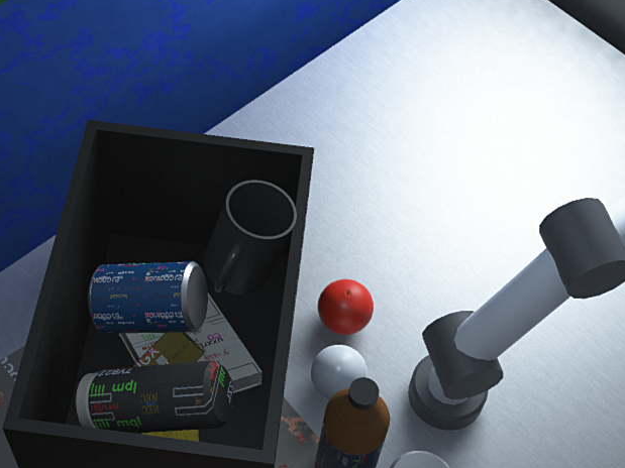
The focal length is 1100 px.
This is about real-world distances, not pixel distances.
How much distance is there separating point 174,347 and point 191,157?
22.7cm

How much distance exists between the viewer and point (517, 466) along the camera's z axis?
1290mm

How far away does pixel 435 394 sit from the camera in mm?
1286

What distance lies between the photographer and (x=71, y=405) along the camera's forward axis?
128.6 centimetres

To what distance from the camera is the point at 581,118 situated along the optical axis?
1.588 m

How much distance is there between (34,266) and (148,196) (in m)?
0.184

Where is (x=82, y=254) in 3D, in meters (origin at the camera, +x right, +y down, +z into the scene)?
(-0.263, 0.024, 1.248)

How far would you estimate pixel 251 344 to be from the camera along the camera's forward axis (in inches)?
53.04

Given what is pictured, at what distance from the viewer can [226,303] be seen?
1.376 meters

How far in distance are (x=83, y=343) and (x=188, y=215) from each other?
0.665ft

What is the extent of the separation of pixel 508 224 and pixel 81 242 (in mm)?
576

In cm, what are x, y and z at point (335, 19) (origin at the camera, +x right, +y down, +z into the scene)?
(3.8, -35.2, 180.7)

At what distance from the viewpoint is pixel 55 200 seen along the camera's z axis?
1556mm

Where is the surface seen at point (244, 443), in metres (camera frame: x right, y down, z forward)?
(-0.079, 0.243, 1.276)

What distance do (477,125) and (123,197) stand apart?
0.526 meters

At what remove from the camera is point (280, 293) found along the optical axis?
1.390 m

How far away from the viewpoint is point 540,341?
1383mm
